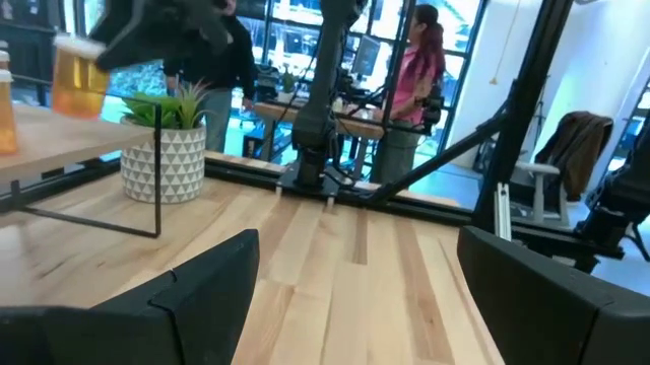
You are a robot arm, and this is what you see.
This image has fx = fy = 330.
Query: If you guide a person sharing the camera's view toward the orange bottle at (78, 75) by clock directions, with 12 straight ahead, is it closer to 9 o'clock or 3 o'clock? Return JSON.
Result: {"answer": "9 o'clock"}
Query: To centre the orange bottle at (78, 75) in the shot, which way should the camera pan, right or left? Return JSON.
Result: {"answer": "left"}
